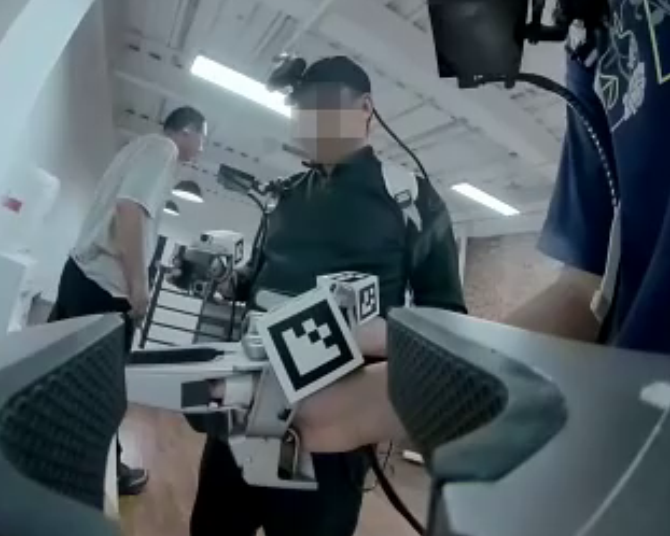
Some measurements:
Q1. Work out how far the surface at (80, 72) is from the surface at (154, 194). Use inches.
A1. 80.2in.

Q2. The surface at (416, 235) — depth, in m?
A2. 0.649m.

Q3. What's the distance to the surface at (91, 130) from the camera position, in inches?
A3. 108.4in.

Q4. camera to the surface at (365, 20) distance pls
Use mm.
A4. 1698mm.

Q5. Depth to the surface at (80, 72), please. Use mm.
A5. 1793mm.

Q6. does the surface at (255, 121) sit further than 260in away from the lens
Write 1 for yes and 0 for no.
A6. 0

